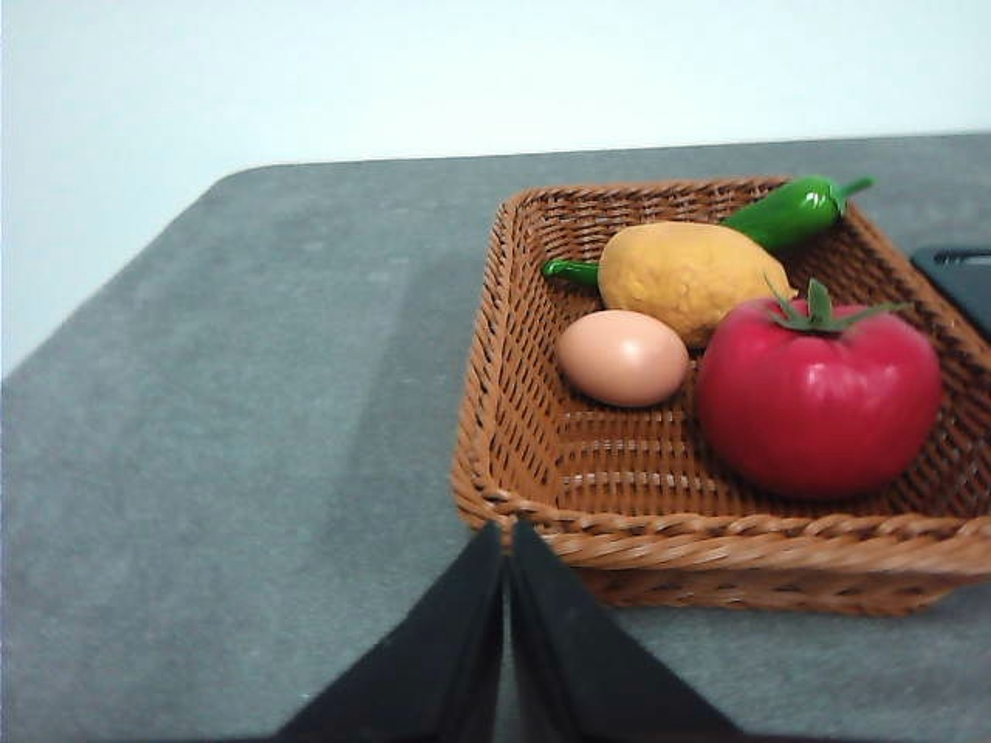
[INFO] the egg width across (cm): 5.8
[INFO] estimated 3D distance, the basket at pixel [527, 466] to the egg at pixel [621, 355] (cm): 7.2
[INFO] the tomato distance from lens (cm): 23.5
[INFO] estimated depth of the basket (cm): 26.8
